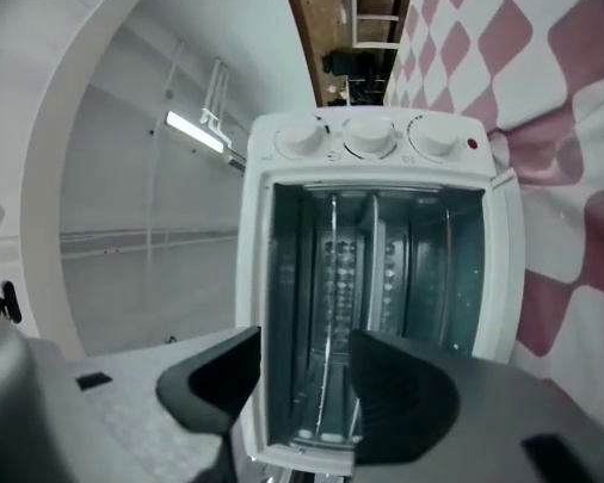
The distance from the camera to point <210, 196> is 3.2 m.
Of point <178, 148> and point <195, 168>, the shallower in depth is point <178, 148>.
Point <219, 320> is at a depth of 3.5 m.
Of point <252, 316> and point <179, 181>, the one sitting further away is point <179, 181>.
Measured in 3D, the distance from point <252, 316> to point <178, 148> is 3.3 m.
Straight-line distance, point <195, 168> to point <210, 196>: 0.6 m.
